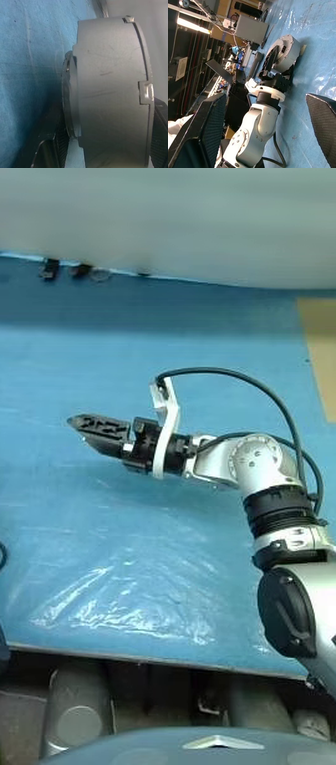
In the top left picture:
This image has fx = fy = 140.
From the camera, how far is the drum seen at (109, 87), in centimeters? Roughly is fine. 6 cm
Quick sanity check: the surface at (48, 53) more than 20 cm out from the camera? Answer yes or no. No
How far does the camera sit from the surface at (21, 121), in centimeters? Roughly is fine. 7 cm
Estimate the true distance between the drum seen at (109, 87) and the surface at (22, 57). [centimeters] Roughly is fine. 6 cm
